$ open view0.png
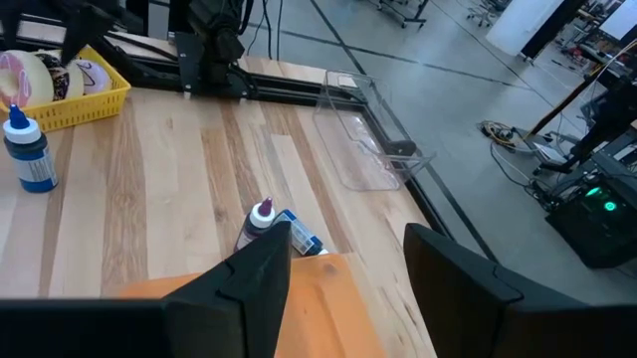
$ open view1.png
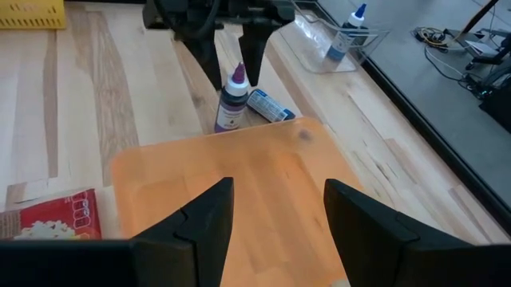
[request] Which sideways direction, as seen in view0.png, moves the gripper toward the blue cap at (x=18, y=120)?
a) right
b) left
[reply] b) left
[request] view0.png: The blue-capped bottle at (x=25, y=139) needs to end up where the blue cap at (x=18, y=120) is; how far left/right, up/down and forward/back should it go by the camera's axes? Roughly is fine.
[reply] 0 centimetres to the left, 2 centimetres up, 1 centimetre back.
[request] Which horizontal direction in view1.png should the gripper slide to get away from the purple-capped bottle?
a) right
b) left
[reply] a) right
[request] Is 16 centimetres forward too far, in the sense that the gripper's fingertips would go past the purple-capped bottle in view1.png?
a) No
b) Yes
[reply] a) No
